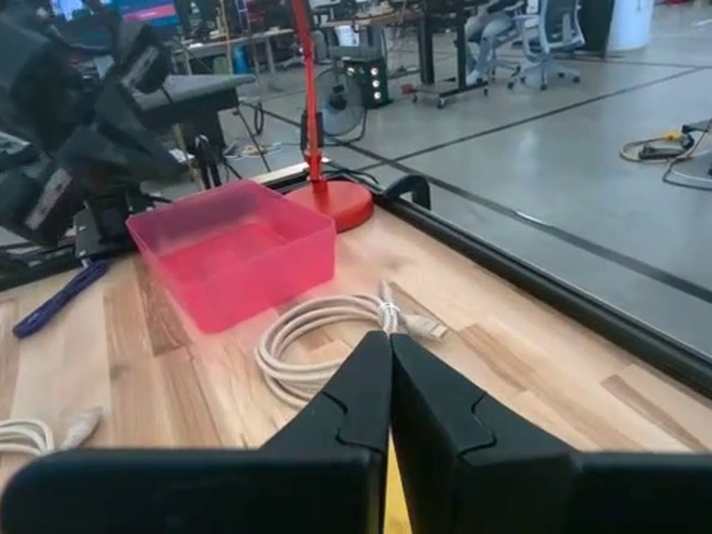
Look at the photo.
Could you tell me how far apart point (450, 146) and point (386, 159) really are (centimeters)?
51.9
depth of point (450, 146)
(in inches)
148.5
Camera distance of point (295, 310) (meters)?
0.483
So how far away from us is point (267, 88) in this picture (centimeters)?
524.9
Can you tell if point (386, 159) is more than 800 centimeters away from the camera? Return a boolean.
false
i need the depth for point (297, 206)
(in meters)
0.590
